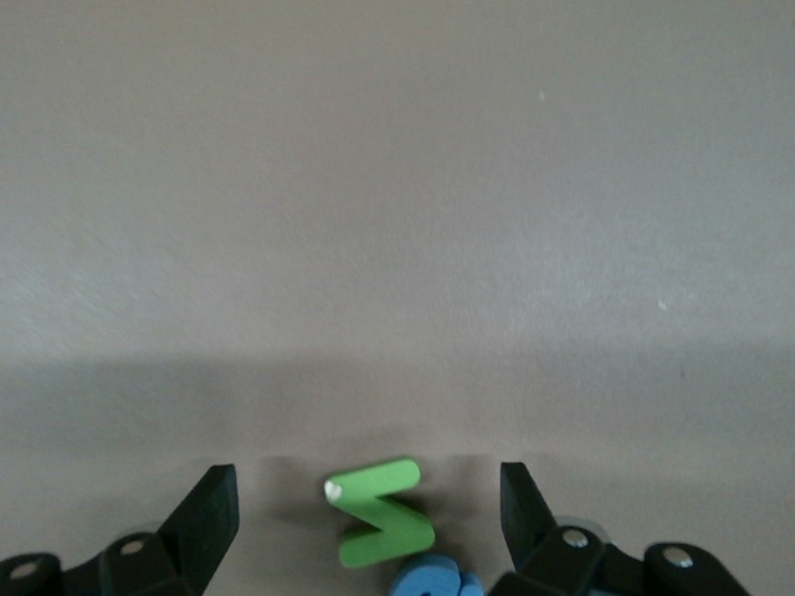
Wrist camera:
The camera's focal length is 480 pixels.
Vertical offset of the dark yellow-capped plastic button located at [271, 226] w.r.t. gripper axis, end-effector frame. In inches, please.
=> I can't spot any dark yellow-capped plastic button.
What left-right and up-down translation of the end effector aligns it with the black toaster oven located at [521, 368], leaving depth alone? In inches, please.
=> There isn't a black toaster oven in this view.
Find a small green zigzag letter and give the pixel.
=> [379, 513]
